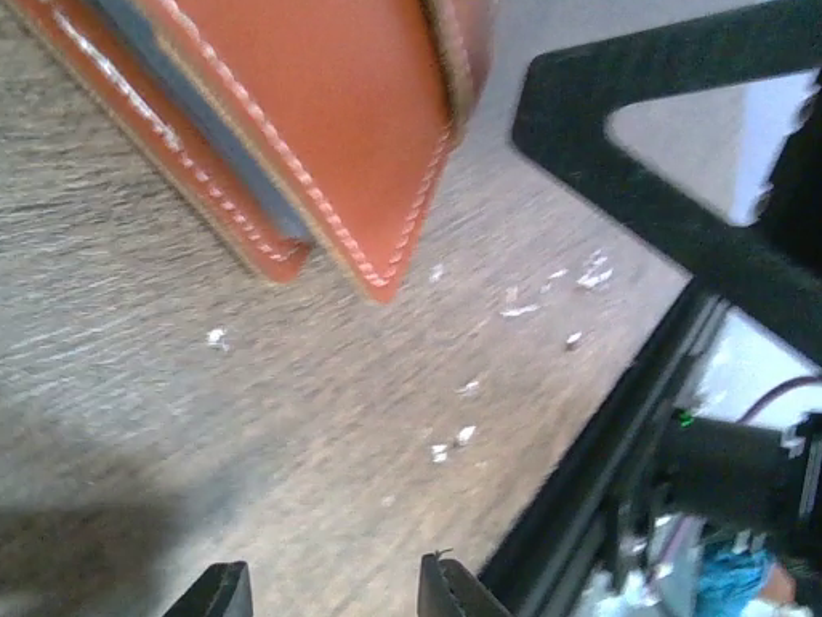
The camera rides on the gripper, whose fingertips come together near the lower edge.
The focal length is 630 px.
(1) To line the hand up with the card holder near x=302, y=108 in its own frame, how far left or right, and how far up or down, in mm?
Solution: left 4 / up 68
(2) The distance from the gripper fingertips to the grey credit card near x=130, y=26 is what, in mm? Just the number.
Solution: 82
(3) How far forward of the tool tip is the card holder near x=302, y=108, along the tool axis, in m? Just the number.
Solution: 0.016
